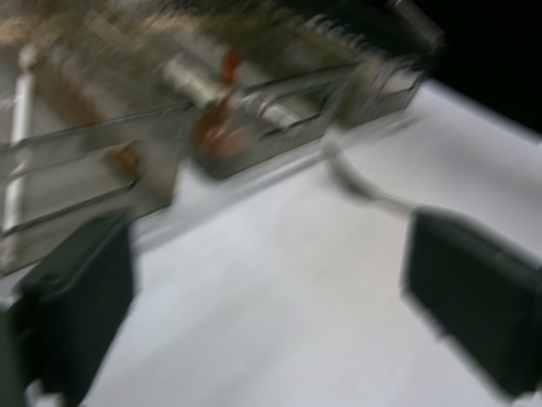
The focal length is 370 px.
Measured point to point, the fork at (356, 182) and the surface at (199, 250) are 15.2 cm apart.
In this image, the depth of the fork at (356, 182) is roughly 31.1 cm.
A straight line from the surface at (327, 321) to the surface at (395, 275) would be 7.0 cm long.
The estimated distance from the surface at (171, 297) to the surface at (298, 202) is 12.7 cm.
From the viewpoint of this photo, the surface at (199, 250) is 22.3 cm away.
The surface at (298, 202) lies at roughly 28.3 cm from the camera.
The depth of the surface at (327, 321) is 21.3 cm.
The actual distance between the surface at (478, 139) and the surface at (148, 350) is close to 45.4 cm.
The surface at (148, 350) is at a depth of 17.1 cm.
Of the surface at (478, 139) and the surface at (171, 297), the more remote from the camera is the surface at (478, 139).
